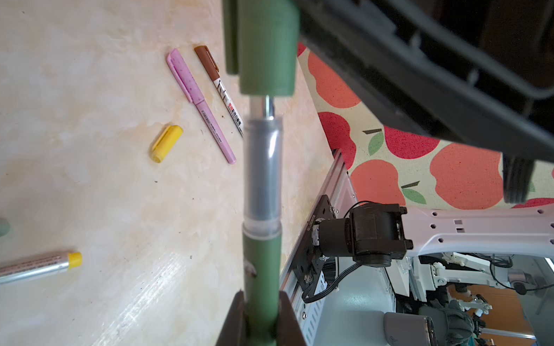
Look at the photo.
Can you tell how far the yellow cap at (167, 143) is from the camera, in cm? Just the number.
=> 21.8
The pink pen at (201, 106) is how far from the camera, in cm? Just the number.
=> 26.7
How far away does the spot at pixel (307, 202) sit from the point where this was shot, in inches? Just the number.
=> 18.3
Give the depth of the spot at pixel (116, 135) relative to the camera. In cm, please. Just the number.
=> 18.9
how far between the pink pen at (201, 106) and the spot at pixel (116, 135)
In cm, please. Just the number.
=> 10.1
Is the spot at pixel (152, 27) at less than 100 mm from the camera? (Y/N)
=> N
